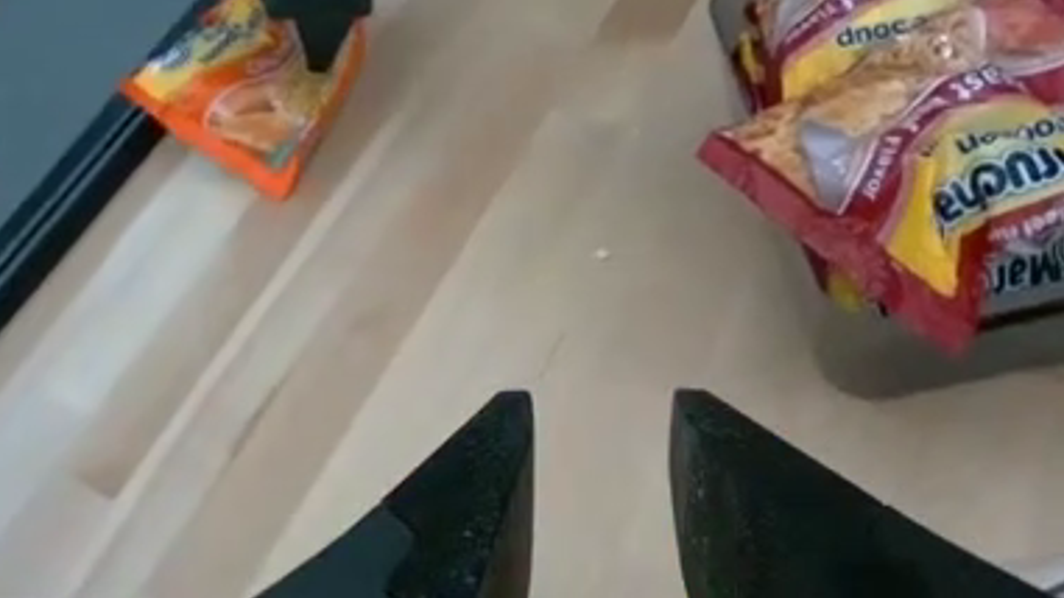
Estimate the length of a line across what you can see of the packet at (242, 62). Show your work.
True size ≈ 10.4 cm
Opposite edges: (194, 30), (329, 120)
Size in pixels = √((329 − 194)² + (120 − 30)²) = 162 px
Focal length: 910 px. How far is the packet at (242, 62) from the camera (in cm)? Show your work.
Depth = focal length × true size ÷ size in pixels = 910 × 10.4 ÷ 162 = 58.4 cm
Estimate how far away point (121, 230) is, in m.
0.545
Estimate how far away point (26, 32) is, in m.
2.261
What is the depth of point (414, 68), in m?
0.562
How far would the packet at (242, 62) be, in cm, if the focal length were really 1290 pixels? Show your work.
Depth = focal length × true size ÷ size in pixels = 1290 × 10.4 ÷ 162 = 82.8 cm
